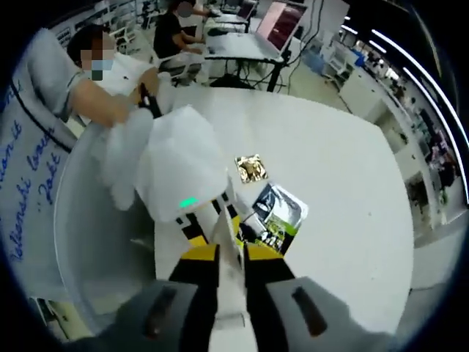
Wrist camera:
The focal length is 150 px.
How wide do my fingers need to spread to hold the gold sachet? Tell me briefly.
The span of the gold sachet from edge to edge is 6.1 cm.
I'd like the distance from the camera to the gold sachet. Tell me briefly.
The gold sachet is at a depth of 35.0 cm.
